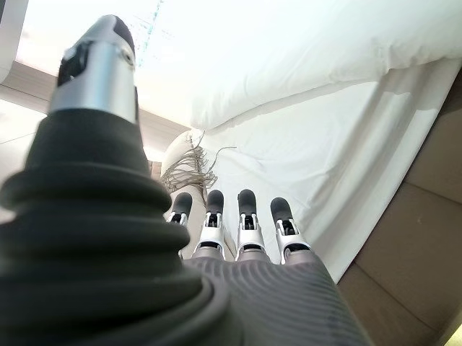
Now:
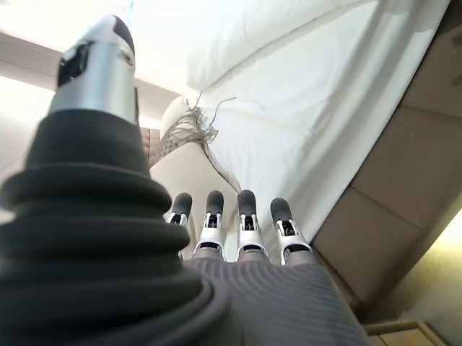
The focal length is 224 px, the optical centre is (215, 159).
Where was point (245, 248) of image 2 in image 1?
on the gripper
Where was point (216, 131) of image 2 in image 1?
[216, 177]
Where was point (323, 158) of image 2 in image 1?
[325, 233]
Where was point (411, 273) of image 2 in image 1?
out of view
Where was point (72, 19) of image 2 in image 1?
hidden
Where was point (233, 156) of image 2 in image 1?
[231, 210]
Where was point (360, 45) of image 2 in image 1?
[360, 121]
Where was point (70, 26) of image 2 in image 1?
hidden
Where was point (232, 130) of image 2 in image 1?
[230, 180]
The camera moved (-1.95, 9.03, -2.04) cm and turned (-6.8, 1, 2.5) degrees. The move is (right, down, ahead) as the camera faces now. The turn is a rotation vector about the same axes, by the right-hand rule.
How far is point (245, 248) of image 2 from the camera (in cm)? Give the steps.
Same point in image 1: it moves with the camera, so can't triangulate
Depth ≈ 13.6 cm
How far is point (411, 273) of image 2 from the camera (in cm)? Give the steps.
Same point in image 1: out of view, so can't triangulate
Depth ≈ 43.5 cm
